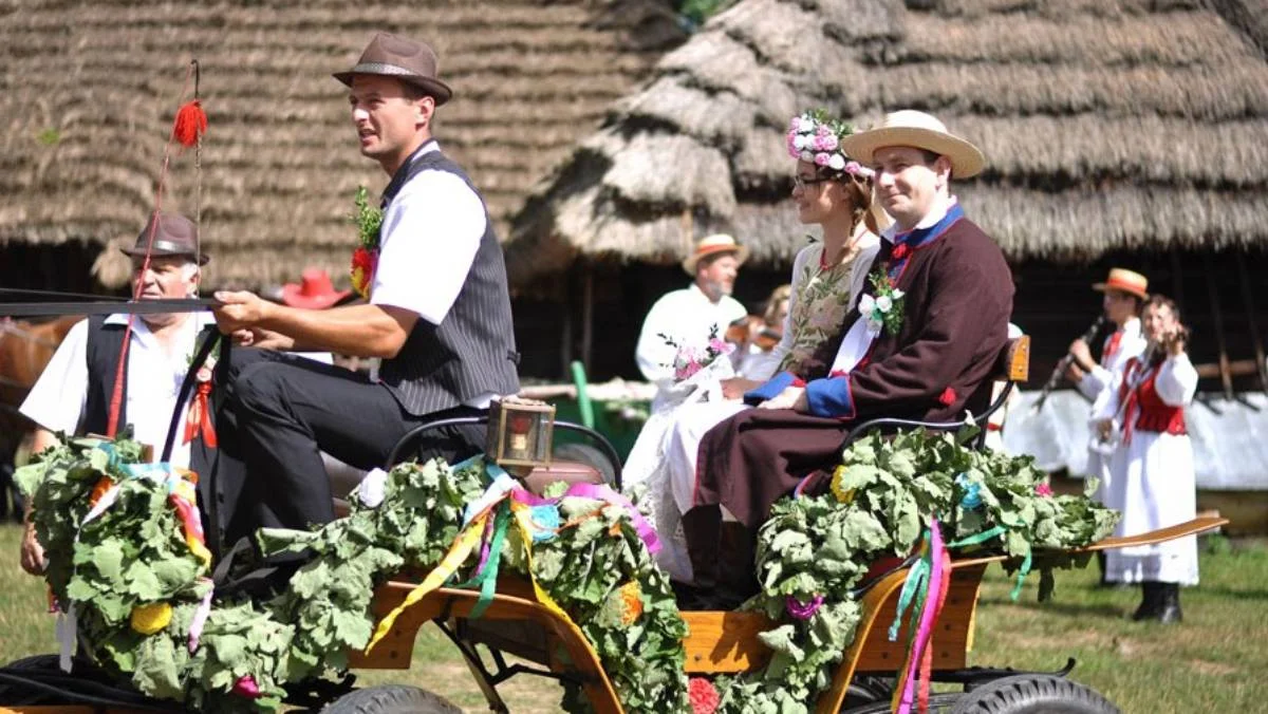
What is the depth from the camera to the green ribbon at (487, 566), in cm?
854.7
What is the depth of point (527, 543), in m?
8.687
